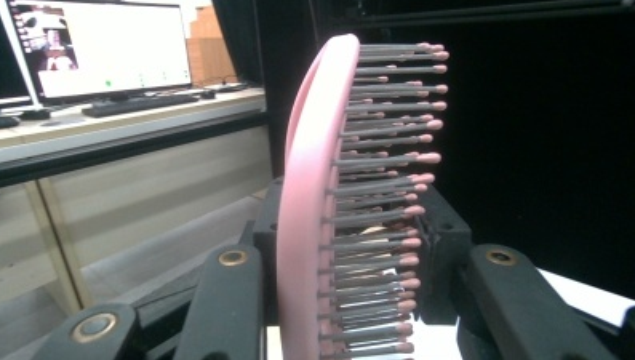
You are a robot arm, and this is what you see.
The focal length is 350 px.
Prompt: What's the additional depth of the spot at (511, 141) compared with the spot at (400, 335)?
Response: about 1.00 m

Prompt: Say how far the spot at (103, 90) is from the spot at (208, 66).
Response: about 1.70 m

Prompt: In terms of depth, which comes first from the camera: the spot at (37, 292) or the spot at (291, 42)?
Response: the spot at (291, 42)

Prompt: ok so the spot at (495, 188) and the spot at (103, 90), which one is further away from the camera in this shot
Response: the spot at (103, 90)

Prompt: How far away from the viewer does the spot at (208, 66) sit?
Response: about 2.97 m

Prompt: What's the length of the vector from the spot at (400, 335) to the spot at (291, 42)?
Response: about 1.26 m

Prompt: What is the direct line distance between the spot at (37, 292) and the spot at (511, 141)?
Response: about 1.88 m

